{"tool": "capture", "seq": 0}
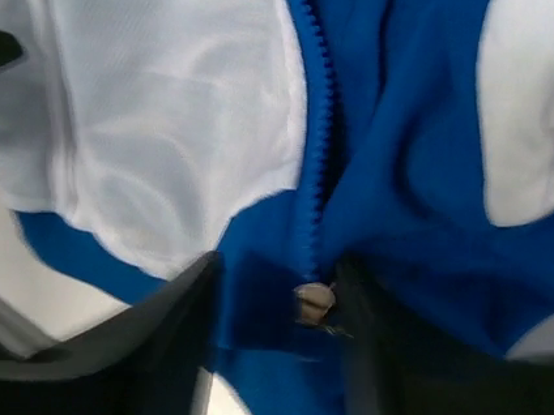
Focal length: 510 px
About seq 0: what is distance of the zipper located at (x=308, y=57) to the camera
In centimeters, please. 16.0
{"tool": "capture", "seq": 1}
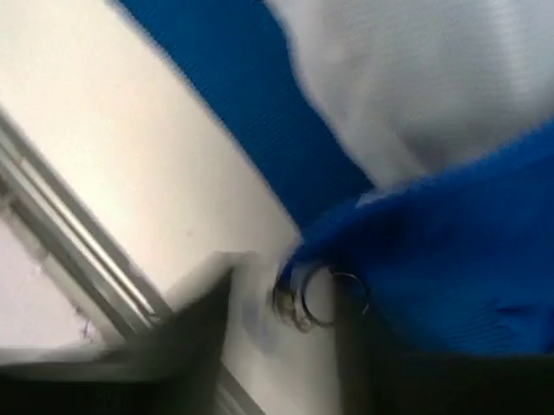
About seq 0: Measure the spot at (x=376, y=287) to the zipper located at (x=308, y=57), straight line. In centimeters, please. 8.1
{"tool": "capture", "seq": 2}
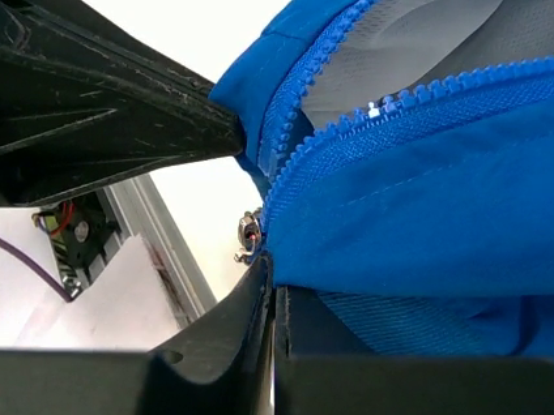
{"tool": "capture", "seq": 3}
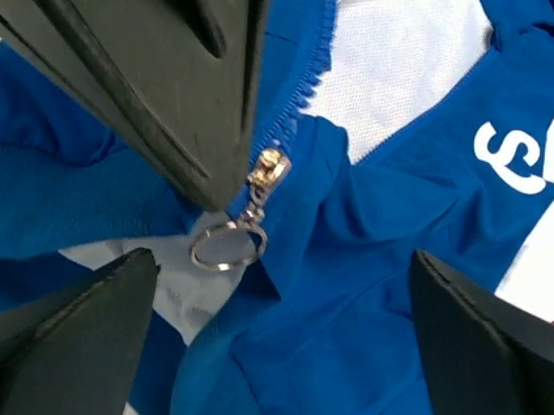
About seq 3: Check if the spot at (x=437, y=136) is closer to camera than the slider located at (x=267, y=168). no
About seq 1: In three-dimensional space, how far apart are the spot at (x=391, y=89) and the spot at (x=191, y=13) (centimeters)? 7.2
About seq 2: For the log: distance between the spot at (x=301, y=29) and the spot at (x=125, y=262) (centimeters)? 36.6
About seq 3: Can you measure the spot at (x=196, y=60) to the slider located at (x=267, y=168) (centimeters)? 3.5
